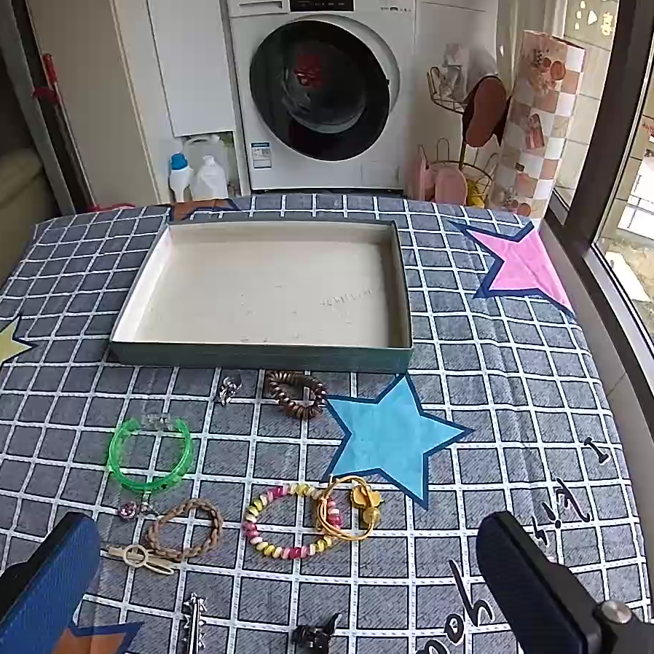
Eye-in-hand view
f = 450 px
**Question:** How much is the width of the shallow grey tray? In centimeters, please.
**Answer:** 30.7 centimeters

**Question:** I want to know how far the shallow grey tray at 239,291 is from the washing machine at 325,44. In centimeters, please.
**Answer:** 106.0 centimeters

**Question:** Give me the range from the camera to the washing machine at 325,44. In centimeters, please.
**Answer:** 102.5 centimeters

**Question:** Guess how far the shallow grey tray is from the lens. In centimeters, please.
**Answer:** 49.5 centimeters

